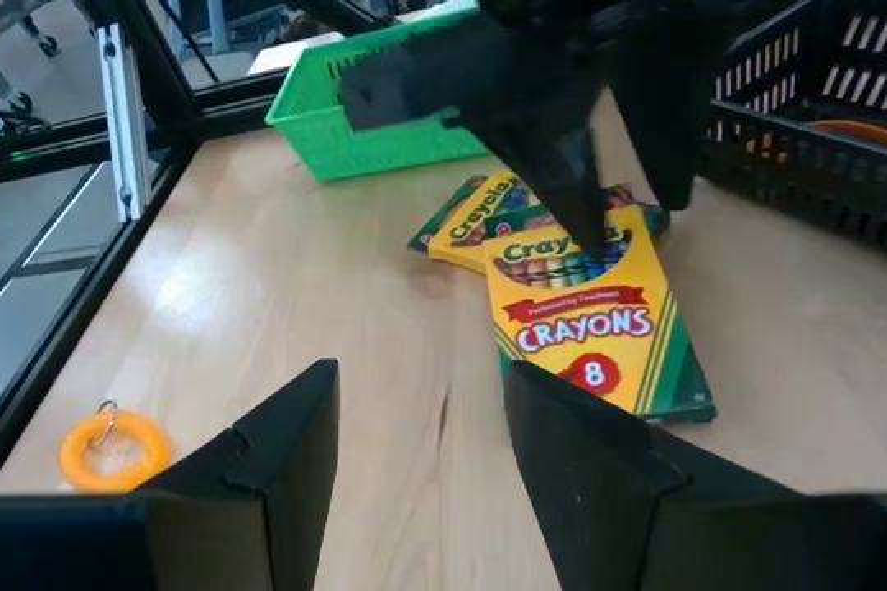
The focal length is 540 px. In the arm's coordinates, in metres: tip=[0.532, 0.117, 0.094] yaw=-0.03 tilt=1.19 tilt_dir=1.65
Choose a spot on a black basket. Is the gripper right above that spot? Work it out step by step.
Black basket: at (813, 68)
Spot straight below the gripper: (497, 564)
Gap right in the image ≈ 0.207 m
Gap up in the image ≈ 0.218 m
Image right, in the arm's axes = (cos(yaw), sin(yaw)) = (cos(-0.03), sin(-0.03)) = (1.000, -0.030)
Image up, in the arm's axes = (-sin(yaw), cos(yaw)) = (0.030, 1.000)
Move = gap right × image right + gap up × image up = 0.207 × (1.000, -0.030) + 0.218 × (0.030, 1.000) = (0.214, 0.212) m
Target = tip + move = (0.532, 0.117) + (0.214, 0.212) = (0.746, 0.329) m
Length of the move = √(0.214² + 0.212²) = 0.301 m
Lined up (within 0.02 m)? 0.301 ≥ 0.02, so no
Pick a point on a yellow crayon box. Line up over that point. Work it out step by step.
Yellow crayon box: at (583, 311)
Spot straight below the gripper: (497, 564)
Gap right in the image ≈ 0.052 m
Gap up in the image ≈ 0.086 m
Image right, in the arm's axes = (cos(yaw), sin(yaw)) = (cos(-0.03), sin(-0.03)) = (1.000, -0.030)
Image up, in the arm's axes = (-sin(yaw), cos(yaw)) = (0.030, 1.000)
Move = gap right × image right + gap up × image up = 0.052 × (1.000, -0.030) + 0.086 × (0.030, 1.000) = (0.055, 0.084) m
Target = tip + move = (0.532, 0.117) + (0.055, 0.084) = (0.587, 0.201) m
Length of the move = √(0.055² + 0.084²) = 0.100 m
Lined up before the move (within 0.02 m)? 0.100 ≥ 0.02, so no
